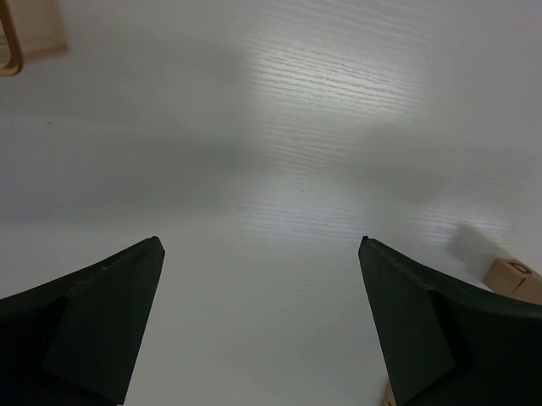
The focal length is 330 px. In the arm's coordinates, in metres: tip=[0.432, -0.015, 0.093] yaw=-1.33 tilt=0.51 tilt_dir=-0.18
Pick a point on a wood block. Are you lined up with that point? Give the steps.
Wood block: at (506, 274)
Spot straight below the gripper: (236, 183)
Gap right in the image ≈ 0.244 m
Gap up in the image ≈ -0.108 m
Image right, in the arm's axes = (cos(yaw), sin(yaw)) = (cos(-1.33), sin(-1.33)) = (0.238, -0.971)
Image up, in the arm's axes = (-sin(yaw), cos(yaw)) = (0.971, 0.238)
Move = gap right * image right + gap up * image up = 0.244 * (0.238, -0.971) + (-0.108) * (0.971, 0.238) = (-0.047, -0.263) m
Goal = tip + move = (0.432, -0.015) + (-0.047, -0.263) = (0.385, -0.278) m
Length of the move = sqrt((-0.047)^2 + (-0.263)^2) = 0.267 m
Lined up (within 0.02 m)? 0.267 >= 0.02, so no
